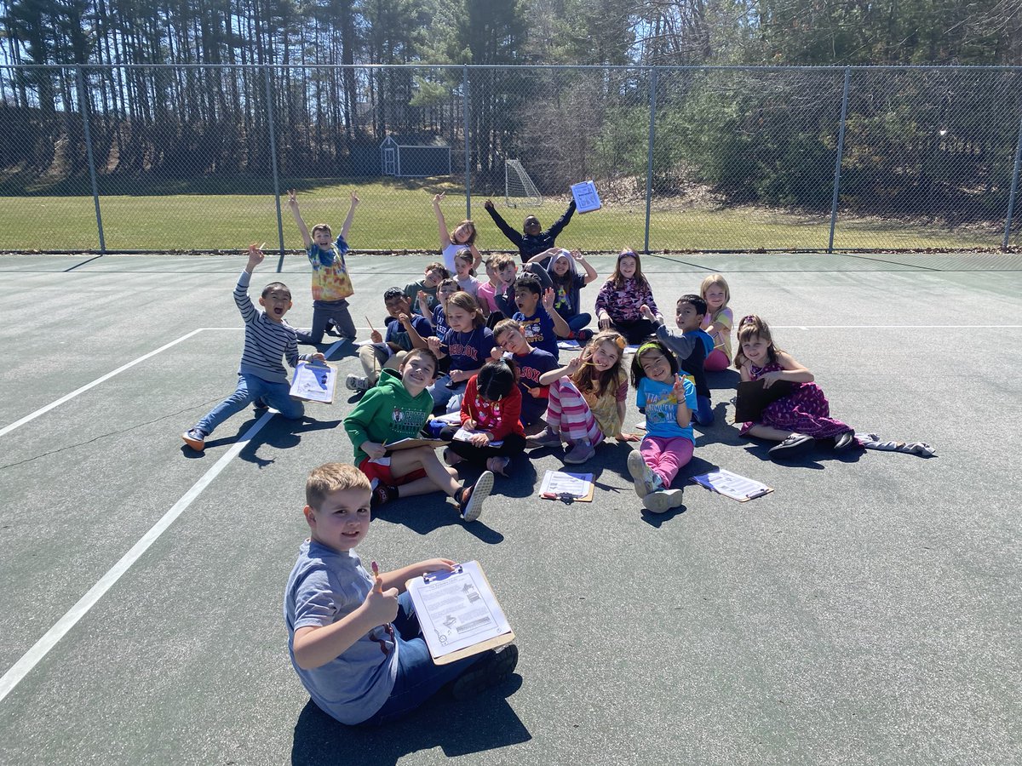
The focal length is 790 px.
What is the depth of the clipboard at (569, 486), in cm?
553.9
